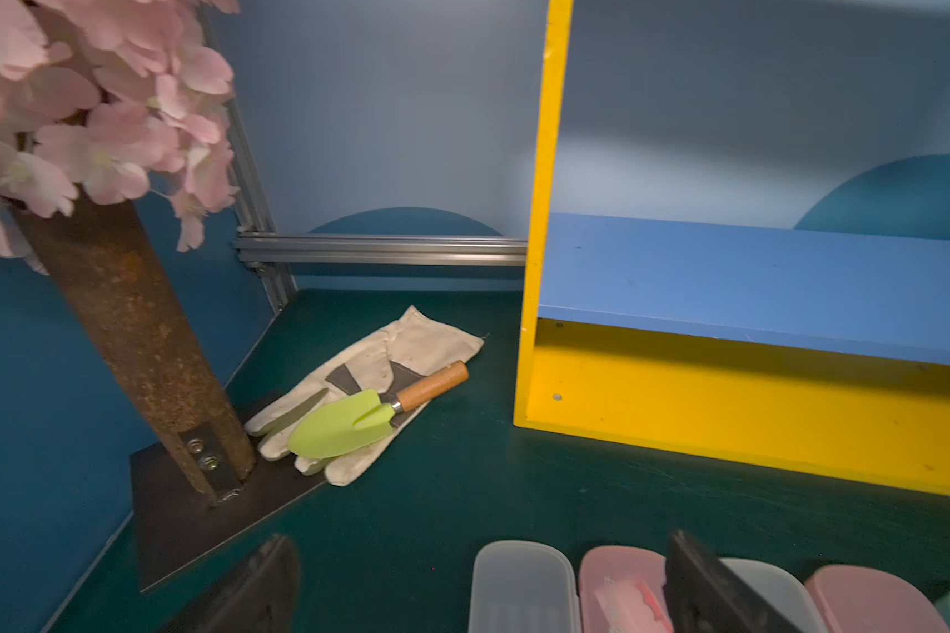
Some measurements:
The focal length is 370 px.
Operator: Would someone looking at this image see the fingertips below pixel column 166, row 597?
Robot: No.
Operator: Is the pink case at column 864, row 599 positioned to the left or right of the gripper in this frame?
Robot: The lateral correction needed for the pink case at column 864, row 599 is to the right.
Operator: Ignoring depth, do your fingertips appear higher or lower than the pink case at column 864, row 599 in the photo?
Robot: The fingertips are higher in the photo.
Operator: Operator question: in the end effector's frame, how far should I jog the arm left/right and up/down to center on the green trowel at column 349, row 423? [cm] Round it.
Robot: The alignment correction needed for the green trowel at column 349, row 423 in the gripper frame is 13 centimetres to the left and 16 centimetres down.
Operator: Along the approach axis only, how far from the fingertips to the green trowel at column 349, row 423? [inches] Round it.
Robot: For the fingertips to be even with the green trowel at column 349, row 423, the arm must advance 9 inches.
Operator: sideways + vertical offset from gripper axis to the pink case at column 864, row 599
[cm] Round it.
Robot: To line the gripper up with the pink case at column 864, row 599 in its own frame, it should move 27 centimetres to the right and 19 centimetres down.
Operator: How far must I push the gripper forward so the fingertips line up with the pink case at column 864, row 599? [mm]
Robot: In the gripper's forward direction, the gap from the tips to the pink case at column 864, row 599 measures 92 millimetres.
